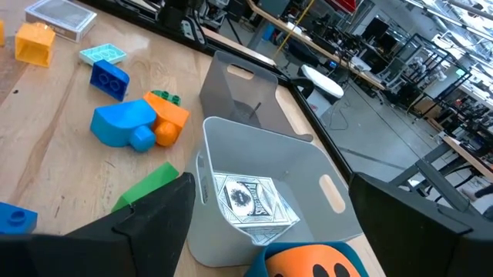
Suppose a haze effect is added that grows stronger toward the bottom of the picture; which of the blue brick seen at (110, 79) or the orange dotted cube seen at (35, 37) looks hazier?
The blue brick.
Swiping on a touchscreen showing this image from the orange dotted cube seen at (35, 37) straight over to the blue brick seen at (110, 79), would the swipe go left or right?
Right.
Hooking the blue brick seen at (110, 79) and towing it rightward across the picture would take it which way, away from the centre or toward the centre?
Toward the centre.
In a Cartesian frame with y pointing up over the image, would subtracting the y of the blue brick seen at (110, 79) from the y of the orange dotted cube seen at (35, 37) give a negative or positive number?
Positive.
